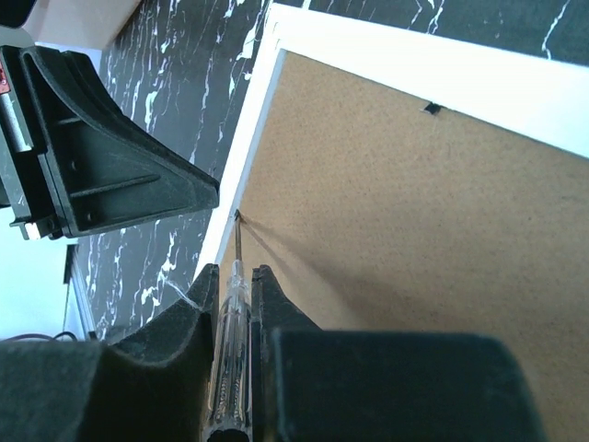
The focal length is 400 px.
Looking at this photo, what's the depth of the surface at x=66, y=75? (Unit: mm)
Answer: 198 millimeters.
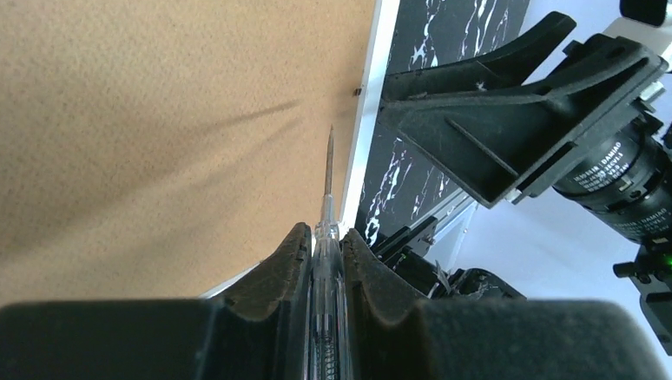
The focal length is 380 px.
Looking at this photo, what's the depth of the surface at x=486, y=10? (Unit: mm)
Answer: 373 millimeters.
